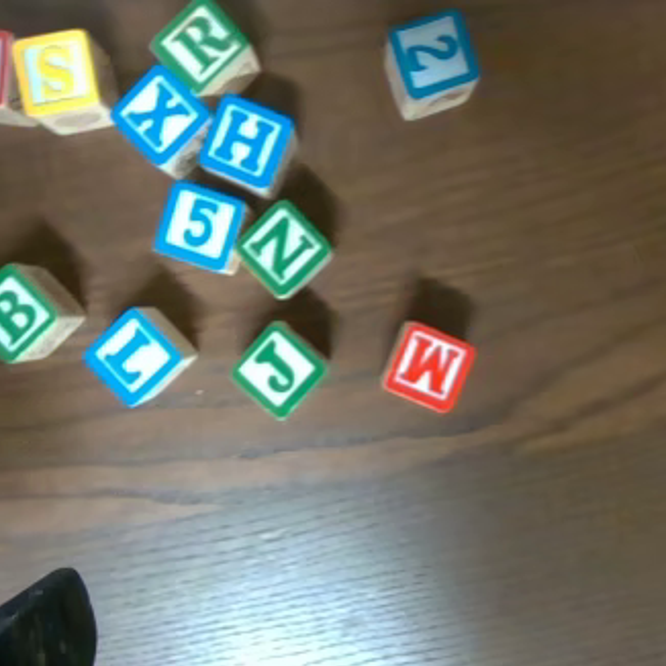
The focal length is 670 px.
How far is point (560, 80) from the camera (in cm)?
29.6
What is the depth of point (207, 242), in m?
0.268
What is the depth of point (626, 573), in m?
0.316
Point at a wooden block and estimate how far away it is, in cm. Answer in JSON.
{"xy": [25, 315], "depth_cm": 26.9}
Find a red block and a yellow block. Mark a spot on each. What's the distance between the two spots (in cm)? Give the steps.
Red block: pixel (427, 366), depth ≈ 27.4 cm
Yellow block: pixel (52, 58), depth ≈ 26.1 cm
Gap in the image plane ≈ 19.4 cm
Depth gap = 27.4 - 26.1 = 1.3 cm
Distance = sqrt(gap in the image plane^2 + depth gap^2) = sqrt(19.4^2 + 1.3^2) = 19.4 cm
